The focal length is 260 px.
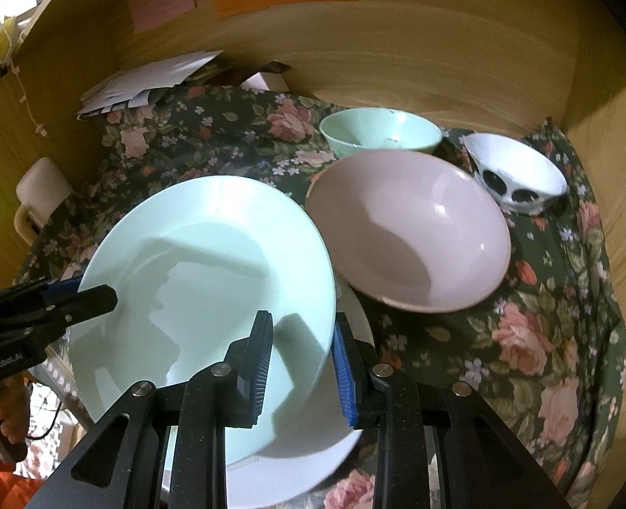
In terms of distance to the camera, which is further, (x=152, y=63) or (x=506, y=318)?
(x=152, y=63)

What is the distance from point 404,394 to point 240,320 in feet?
0.315

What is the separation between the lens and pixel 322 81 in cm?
32.4

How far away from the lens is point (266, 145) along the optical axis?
336 mm

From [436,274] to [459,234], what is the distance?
0.144ft

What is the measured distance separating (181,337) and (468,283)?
19.2 centimetres

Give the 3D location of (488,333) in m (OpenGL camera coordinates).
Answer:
(0.134, -0.059, -0.161)

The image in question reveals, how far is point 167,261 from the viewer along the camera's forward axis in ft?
0.535

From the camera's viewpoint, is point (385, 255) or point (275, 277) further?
point (385, 255)

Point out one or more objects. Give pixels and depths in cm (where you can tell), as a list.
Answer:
- white plate [305,456]: 11.3 cm
- pink bowl [412,229]: 22.5 cm
- mint bowl [380,133]: 32.6 cm
- mint plate [203,281]: 15.2 cm
- white bowl [519,178]

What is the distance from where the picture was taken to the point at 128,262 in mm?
164

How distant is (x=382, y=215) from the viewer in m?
0.235

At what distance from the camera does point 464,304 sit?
0.130 meters

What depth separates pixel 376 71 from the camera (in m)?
0.291

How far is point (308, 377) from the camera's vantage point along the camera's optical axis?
10.3cm

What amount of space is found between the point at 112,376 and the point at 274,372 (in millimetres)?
112

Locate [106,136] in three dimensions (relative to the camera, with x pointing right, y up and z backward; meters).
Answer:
(-0.321, 0.189, -0.288)

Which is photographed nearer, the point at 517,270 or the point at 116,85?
the point at 517,270
